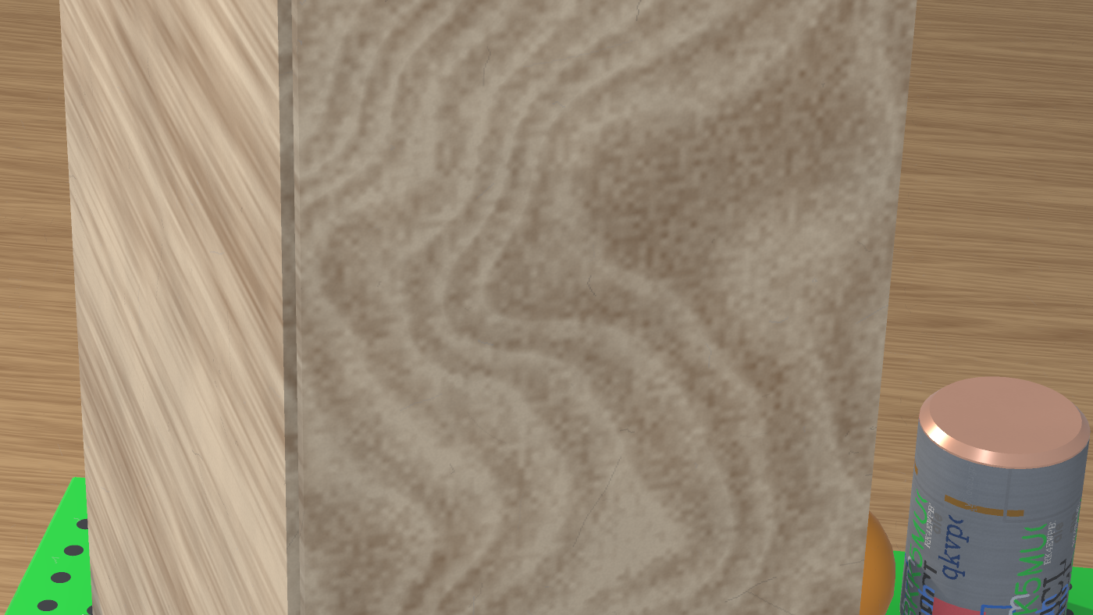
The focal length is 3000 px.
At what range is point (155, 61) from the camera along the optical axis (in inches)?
34.88

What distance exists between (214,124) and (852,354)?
18.6 centimetres

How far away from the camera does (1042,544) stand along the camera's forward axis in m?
1.30

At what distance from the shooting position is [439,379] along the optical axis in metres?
0.78

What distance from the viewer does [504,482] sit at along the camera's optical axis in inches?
31.72

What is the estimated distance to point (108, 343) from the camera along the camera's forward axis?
41.03 inches

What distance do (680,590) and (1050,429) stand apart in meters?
0.49

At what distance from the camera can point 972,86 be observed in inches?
159.74

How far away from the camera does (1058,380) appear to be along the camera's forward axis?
11.027 feet

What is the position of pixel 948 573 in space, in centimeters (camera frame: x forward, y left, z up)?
(130.9, -17.6, -11.6)

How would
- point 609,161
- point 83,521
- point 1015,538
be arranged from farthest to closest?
point 83,521 → point 1015,538 → point 609,161

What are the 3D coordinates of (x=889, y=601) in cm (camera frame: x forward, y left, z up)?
(131.3, -15.0, -12.9)

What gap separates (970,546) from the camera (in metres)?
1.30

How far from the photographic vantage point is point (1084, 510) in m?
3.12

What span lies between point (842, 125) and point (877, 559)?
0.54 m

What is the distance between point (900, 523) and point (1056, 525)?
1805 millimetres

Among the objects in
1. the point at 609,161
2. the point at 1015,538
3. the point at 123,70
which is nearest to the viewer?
the point at 609,161

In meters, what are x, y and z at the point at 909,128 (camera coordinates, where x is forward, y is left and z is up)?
(3.934, -0.475, 0.235)

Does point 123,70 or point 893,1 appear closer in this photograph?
point 893,1

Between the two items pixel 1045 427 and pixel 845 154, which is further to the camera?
pixel 1045 427

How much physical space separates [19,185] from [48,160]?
0.08 m

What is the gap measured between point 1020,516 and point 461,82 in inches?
23.80

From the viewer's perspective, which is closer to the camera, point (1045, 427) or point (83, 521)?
point (1045, 427)
